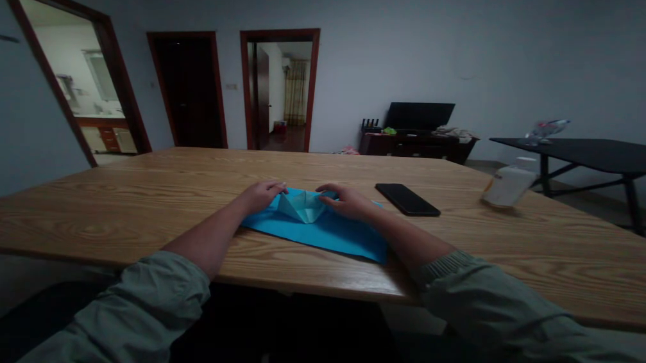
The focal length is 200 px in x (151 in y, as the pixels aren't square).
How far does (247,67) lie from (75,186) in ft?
7.941

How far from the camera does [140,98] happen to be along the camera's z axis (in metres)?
1.689

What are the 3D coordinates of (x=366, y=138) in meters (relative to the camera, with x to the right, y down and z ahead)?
(0.502, -0.681, 2.469)

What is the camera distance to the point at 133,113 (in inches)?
67.23

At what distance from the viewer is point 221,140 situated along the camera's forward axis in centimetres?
242.8

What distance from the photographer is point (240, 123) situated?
2.323 meters

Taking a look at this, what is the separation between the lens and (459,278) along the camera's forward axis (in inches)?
10.89

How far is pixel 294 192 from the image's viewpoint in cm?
43.6

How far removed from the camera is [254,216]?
0.412 metres

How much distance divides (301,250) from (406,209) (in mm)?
286

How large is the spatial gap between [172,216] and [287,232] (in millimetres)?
248

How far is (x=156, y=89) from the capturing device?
1891 millimetres

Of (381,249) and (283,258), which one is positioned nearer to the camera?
(283,258)

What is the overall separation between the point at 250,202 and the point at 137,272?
0.594ft

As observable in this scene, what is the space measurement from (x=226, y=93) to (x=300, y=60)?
3.177 m

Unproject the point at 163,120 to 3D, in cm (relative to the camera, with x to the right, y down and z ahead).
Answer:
(-201.0, -102.1, 212.7)

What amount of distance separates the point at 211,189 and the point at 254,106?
2329 millimetres

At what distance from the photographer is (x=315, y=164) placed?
0.778 meters

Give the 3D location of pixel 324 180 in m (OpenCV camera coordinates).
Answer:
(0.003, -0.004, 0.635)
